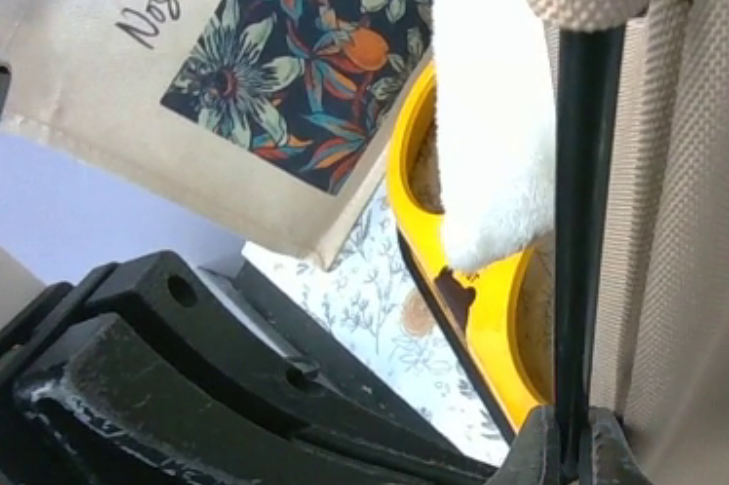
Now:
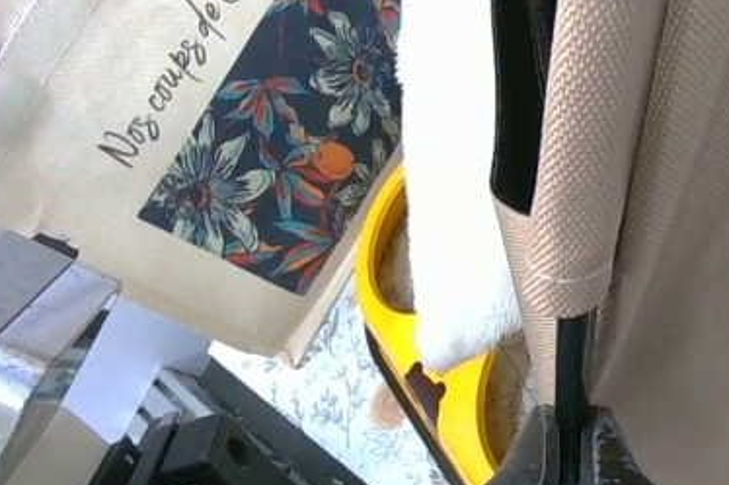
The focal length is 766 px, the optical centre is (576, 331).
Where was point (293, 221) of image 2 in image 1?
[323, 114]
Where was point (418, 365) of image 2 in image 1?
[447, 269]
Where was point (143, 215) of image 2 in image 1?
[166, 101]
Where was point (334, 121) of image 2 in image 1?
[367, 6]
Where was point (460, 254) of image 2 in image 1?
[490, 141]
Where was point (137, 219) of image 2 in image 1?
[160, 105]
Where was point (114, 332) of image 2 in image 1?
[148, 229]
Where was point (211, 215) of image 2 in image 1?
[237, 104]
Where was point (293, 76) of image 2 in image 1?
out of view
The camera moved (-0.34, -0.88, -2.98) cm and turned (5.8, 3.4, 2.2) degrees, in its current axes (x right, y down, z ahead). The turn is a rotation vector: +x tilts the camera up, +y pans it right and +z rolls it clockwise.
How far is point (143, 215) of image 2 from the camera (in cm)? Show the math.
Match in image 1: (166, 101)
Lens distortion: small
Corrected for the turn = (166, 101) rotated by (-5.8, -3.4, -2.2) degrees = (109, 194)
Parallax in x = 109 - 143 = -34 px
Pixels from centre = 109 - 576 = -467 px
Depth = (focal length × move right - pixels from centre × move ahead) / parallax = (766 × (-0.34) - (-467) × (-2.98)) / (-34) = (-260.44 - 1391.66) / (-34) = -1652.1 / (-34) = 48.6 cm
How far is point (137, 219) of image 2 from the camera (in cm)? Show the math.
Match in image 1: (160, 105)
Lens distortion: small
Corrected for the turn = (160, 105) rotated by (-5.8, -3.4, -2.2) degrees = (103, 198)
Parallax in x = 103 - 137 = -34 px
Pixels from centre = 103 - 576 = -473 px
Depth = (focal length × move right - pixels from centre × move ahead) / parallax = (766 × (-0.34) - (-473) × (-2.98)) / (-34) = (-260.44 - 1409.54) / (-34) = -1669.98 / (-34) = 49.1 cm
